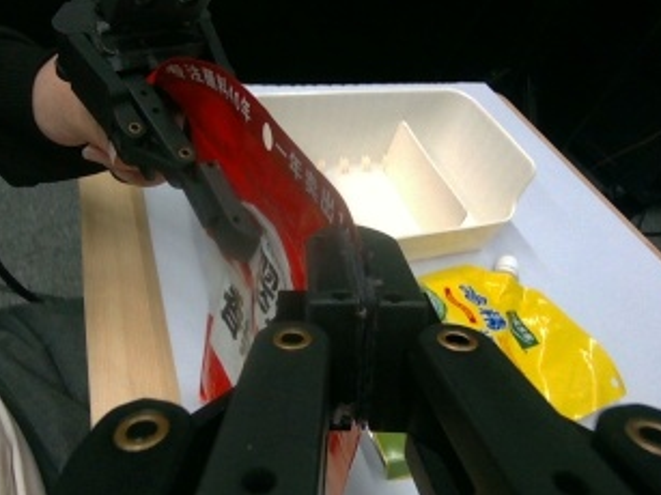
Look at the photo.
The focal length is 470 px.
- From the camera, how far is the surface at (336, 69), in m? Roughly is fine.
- 1.56 m
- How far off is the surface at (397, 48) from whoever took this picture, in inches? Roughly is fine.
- 60 in
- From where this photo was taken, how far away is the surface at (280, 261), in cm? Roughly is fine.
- 16 cm
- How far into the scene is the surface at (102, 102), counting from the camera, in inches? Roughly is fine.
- 7 in
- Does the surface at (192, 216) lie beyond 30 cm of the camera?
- yes
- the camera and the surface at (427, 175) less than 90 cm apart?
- yes
